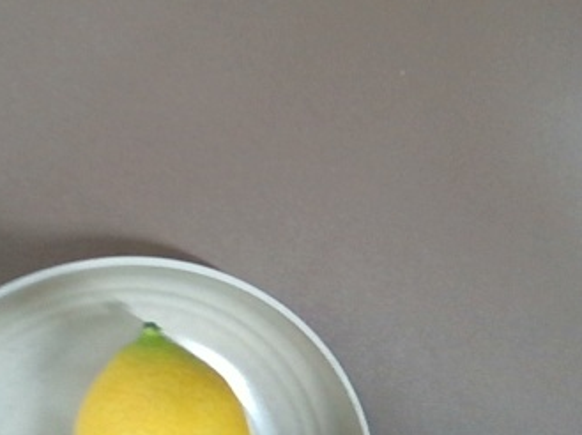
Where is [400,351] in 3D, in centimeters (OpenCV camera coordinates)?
(4.7, 5.8, 30.3)

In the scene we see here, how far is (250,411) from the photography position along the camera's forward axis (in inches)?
10.64

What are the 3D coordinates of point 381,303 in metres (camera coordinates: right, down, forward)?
(0.038, 0.037, 0.299)

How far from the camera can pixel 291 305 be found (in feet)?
0.935

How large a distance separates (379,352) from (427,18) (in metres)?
0.143

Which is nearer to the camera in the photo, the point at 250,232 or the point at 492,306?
the point at 250,232

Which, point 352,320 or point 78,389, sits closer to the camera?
point 78,389

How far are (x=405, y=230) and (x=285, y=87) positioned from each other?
0.080 metres

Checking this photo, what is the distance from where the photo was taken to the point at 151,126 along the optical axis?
26.2 centimetres

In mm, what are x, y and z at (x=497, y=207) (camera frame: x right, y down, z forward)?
(90, -4, 316)

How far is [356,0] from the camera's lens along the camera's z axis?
0.951ft

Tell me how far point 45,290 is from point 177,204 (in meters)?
0.063

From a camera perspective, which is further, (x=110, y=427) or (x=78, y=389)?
(x=78, y=389)

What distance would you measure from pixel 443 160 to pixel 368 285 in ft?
0.207

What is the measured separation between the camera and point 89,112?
25.4 cm

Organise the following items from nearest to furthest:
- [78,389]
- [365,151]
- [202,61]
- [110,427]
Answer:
[110,427]
[78,389]
[202,61]
[365,151]

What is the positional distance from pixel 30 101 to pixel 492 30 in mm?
197

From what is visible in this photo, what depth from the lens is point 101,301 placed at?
0.245 metres

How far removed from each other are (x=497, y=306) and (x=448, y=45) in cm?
11.7

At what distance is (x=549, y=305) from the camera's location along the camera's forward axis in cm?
32.8

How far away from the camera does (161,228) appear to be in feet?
0.870

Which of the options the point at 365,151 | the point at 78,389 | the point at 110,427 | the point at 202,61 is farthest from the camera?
the point at 365,151

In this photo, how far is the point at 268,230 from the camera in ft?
0.919
